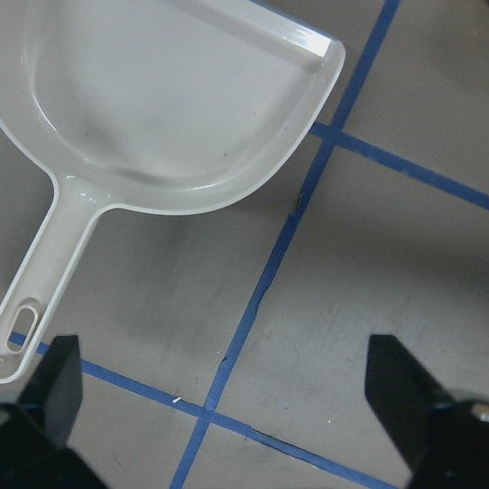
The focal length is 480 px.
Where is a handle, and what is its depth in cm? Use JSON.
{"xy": [30, 303], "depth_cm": 29.6}
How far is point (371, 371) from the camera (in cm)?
14.3
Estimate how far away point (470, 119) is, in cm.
34.6
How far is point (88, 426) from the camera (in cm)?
39.1
